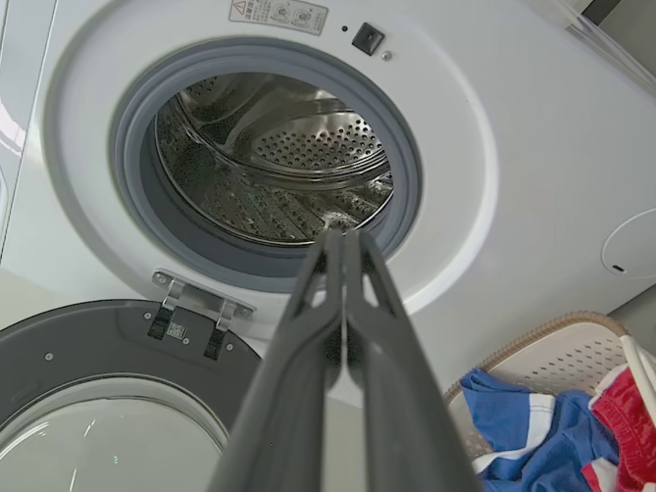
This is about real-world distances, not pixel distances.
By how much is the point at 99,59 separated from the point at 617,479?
622mm

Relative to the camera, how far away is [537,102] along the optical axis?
1.394ft

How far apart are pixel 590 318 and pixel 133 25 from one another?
52.4 centimetres

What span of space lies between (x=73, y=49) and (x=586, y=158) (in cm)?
49.4

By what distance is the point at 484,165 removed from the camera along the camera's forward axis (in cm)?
49.1

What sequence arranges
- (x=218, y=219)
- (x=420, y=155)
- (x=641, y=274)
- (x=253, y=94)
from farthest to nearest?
(x=253, y=94) > (x=218, y=219) > (x=641, y=274) > (x=420, y=155)

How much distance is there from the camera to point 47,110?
1.561 ft

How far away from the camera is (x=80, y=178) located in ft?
1.799

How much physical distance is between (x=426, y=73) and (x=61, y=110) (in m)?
0.364

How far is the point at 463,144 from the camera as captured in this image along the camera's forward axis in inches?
18.89

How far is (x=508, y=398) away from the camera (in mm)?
592

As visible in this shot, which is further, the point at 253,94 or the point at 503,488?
the point at 253,94

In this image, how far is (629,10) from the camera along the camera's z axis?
860 mm

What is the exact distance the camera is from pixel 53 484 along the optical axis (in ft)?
1.725

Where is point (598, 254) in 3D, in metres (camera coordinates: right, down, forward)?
(0.309, 0.009, 0.547)

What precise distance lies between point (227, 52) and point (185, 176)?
1.032 feet

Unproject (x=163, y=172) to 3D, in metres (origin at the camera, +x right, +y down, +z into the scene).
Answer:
(-0.212, -0.096, 0.621)

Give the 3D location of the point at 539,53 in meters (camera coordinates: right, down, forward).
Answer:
(0.178, -0.163, 0.395)

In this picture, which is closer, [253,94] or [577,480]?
[577,480]

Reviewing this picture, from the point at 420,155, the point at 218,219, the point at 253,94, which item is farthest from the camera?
the point at 253,94

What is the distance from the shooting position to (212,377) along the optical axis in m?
0.623

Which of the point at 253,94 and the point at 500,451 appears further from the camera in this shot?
the point at 253,94

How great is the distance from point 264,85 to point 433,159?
1.495 ft
